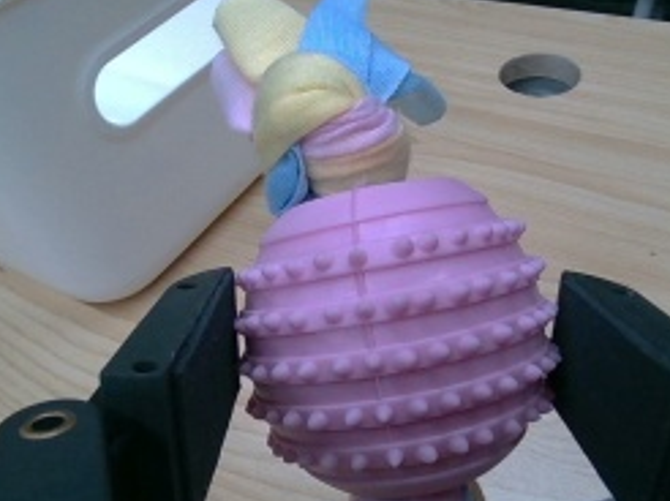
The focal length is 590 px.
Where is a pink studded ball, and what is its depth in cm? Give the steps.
Position in the image: (393, 319)
Opposite edges: (378, 185), (419, 492)
Size in pixels = √((419 − 378)² + (492 − 185)²) = 310 px
Physical size ≈ 4.6 cm
Depth = focal length × physical size ÷ size in pixels = 590 × 4.6 ÷ 310 = 8.8 cm
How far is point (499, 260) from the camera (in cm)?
8.8
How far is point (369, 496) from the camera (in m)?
0.091
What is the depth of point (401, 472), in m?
0.086
